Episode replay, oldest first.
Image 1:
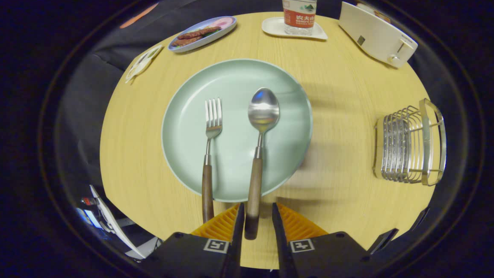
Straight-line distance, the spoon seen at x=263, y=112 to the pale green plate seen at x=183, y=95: 12.8 cm.
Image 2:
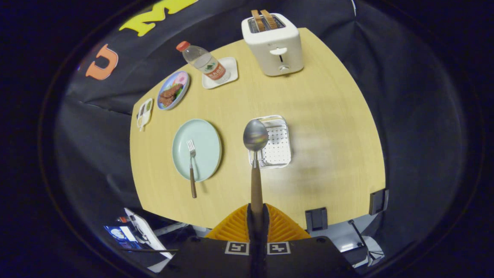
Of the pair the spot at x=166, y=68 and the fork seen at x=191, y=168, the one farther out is the spot at x=166, y=68.
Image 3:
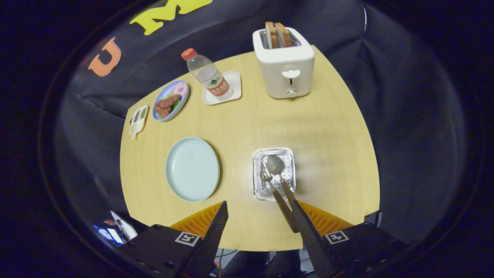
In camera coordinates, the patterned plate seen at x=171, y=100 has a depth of 47.3 cm.
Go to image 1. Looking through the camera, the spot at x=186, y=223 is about 16.3 cm away.
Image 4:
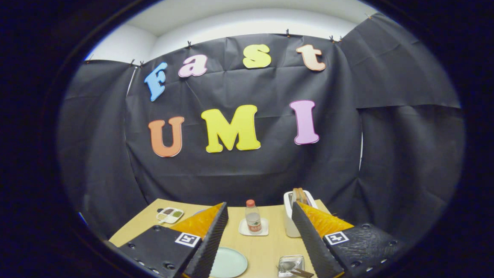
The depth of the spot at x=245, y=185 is 83.1 cm.
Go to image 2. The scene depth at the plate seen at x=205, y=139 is 40.1 cm.
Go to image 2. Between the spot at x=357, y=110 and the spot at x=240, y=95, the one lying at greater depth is the spot at x=240, y=95.
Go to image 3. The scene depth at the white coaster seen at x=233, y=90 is 41.9 cm.
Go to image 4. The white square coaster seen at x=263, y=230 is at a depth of 46.9 cm.
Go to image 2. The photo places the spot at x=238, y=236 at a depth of 7.4 cm.
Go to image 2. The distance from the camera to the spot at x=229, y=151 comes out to 37.0 cm.
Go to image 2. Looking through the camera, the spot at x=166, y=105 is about 48.8 cm away.
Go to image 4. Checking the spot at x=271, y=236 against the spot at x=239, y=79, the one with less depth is the spot at x=271, y=236.
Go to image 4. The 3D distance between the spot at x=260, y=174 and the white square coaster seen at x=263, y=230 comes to 40.8 cm.
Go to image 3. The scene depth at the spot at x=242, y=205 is 30.2 cm.
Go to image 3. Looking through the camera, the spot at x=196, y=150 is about 38.2 cm away.
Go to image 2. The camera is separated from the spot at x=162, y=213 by 45.8 cm.
